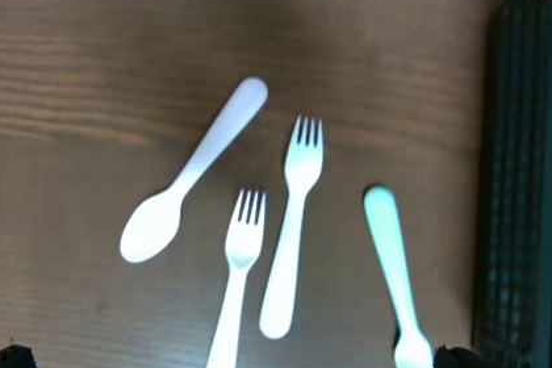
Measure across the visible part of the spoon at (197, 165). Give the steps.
Actual span ~ 16.3 cm
Edges: (127, 259), (261, 80)
Apparent span = sqrt((261 - 127)**2 + (259 - 80)**2) = 224 px
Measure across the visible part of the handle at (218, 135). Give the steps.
Actual span ~ 10.3 cm
Edges: (175, 189), (262, 80)
Apparent span = sqrt((262 - 175)**2 + (189 - 80)**2) = 139 px
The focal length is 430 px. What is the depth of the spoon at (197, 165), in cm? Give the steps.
Depth = focal length * actual span / apparent span = 430 * 16.3 / 224 = 31.3 cm
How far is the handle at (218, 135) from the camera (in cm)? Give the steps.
Depth = focal length * actual span / apparent span = 430 * 10.3 / 139 = 31.9 cm
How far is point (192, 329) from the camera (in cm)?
30.7
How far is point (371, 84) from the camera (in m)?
0.317
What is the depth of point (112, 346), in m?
0.306
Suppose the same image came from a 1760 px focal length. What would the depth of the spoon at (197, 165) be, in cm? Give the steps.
Depth = focal length * actual span / apparent span = 1760 * 16.3 / 224 = 128.1 cm
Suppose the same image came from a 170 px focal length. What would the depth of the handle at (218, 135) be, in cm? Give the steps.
Depth = focal length * actual span / apparent span = 170 * 10.3 / 139 = 12.6 cm
